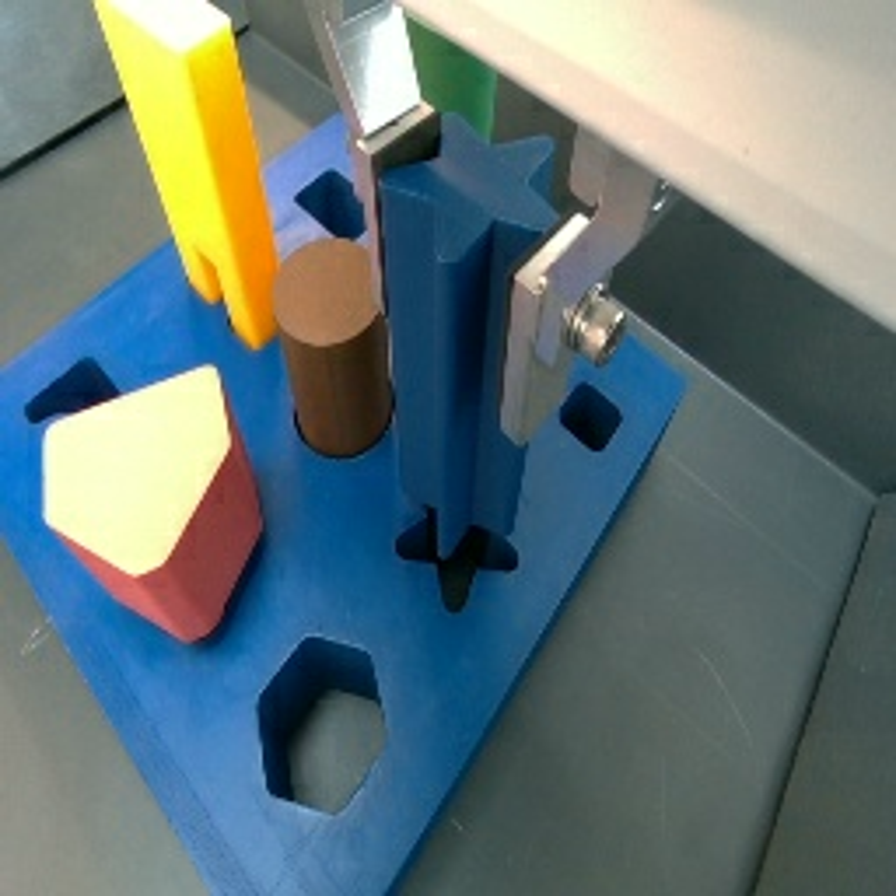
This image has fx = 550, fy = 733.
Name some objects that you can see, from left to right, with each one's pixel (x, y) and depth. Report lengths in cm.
red hexagonal block: [152, 488]; 15.6 cm
yellow block: [176, 61]; 16.5 cm
blue shape sorting board: [327, 586]; 19.9 cm
brown cylinder: [334, 341]; 18.1 cm
green block: [453, 78]; 17.9 cm

